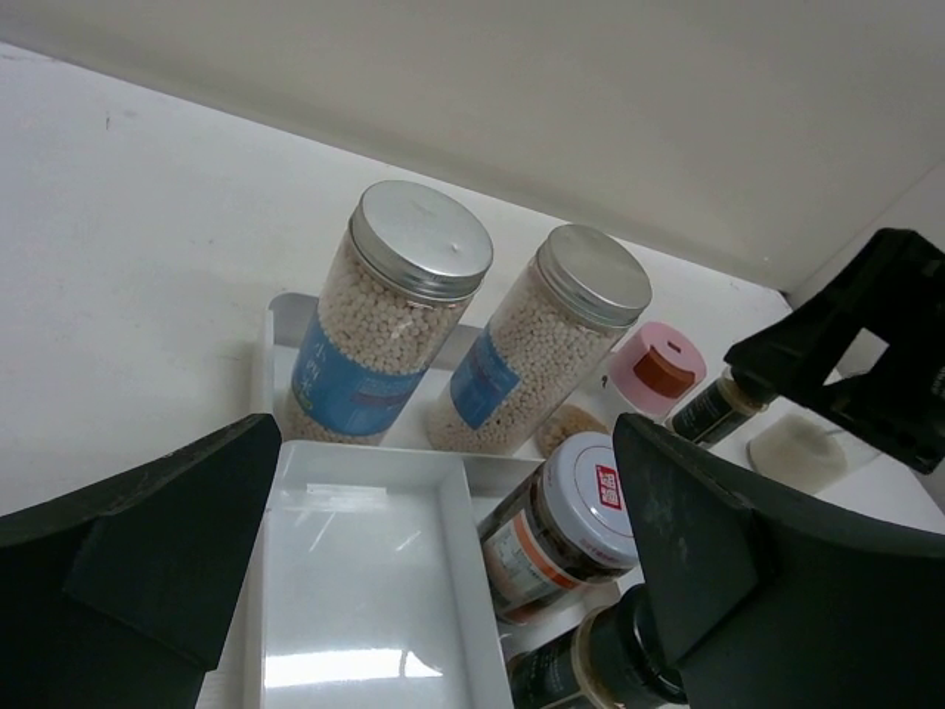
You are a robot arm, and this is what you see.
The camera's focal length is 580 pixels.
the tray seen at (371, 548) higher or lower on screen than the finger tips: lower
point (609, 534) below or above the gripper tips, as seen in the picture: below
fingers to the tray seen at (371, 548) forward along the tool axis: 3.0 cm
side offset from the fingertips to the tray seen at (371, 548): left: 4.1 cm
